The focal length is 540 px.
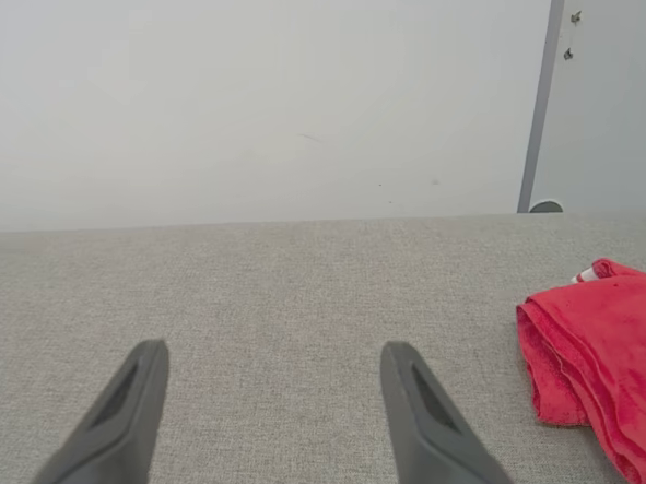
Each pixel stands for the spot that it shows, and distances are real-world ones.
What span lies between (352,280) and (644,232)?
0.775 ft

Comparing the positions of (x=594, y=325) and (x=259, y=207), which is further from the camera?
(x=259, y=207)

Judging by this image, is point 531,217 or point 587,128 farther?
point 587,128

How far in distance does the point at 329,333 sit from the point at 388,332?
0.035 meters

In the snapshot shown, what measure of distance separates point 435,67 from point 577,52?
5.79 inches

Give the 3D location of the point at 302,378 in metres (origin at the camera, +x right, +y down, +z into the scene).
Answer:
(-0.012, 0.076, 0.297)

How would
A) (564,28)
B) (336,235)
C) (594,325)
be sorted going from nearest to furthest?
(594,325) → (336,235) → (564,28)

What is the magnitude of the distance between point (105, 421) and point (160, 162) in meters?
0.625

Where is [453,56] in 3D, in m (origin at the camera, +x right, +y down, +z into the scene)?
(0.138, -0.200, 0.603)

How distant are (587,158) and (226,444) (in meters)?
0.572

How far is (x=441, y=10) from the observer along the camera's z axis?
1.902 feet

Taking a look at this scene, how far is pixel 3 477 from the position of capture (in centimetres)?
24.4

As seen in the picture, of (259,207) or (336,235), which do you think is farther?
(259,207)

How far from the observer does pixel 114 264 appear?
0.414 meters

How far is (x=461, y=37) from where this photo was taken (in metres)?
0.593

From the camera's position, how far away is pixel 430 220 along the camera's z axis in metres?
0.465

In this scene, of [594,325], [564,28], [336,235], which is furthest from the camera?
[564,28]

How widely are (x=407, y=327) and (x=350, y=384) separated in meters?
0.059

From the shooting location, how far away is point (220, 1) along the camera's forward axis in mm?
575

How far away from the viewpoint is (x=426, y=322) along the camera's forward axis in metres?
0.338

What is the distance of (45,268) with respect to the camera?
0.413 meters

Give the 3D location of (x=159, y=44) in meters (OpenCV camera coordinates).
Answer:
(-0.185, -0.223, 0.597)

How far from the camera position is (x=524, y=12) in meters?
0.579
